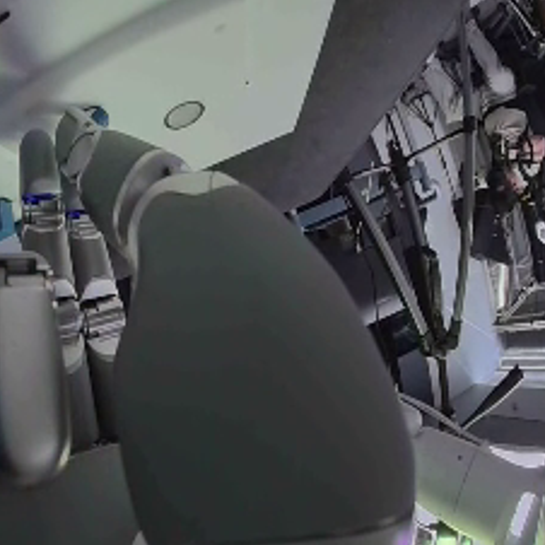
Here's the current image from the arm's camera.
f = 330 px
Checking: how far is the surface at (365,71) from my camera right now? Roughly is fine. approx. 235 mm
ok so the surface at (80,100) and the surface at (353,271), which one is further away from the camera in this shot the surface at (353,271)
How far does the camera sit from the surface at (285,51)? Roughly is fine. approx. 166 mm
